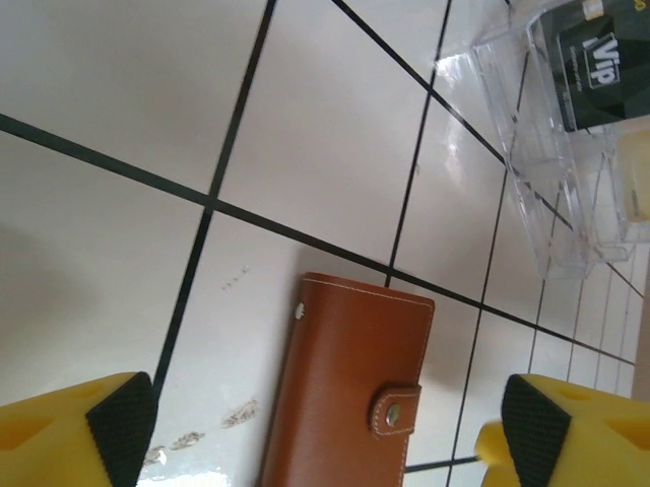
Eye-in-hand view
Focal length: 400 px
When adding a border on one side to centre the dark credit card located at (599,60), which side is left without a border, right or left?
Left.

If this image were projected onto a see-through screen, is the dark credit card located at (599,60) on the left or right for viewers behind the screen?
Left.

